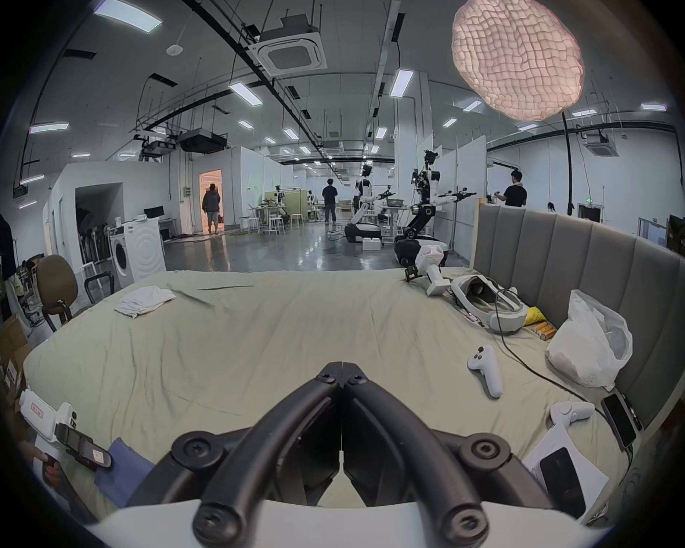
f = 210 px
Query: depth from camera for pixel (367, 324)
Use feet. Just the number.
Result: 1.8
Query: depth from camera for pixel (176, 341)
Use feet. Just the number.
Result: 1.4
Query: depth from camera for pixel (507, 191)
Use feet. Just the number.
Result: 9.5
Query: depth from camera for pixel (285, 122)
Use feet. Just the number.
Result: 19.0
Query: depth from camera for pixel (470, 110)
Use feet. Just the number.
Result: 14.7
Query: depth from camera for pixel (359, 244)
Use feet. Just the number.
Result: 12.7
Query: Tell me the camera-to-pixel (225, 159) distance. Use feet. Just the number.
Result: 18.4
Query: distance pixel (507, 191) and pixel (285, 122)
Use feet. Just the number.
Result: 22.6
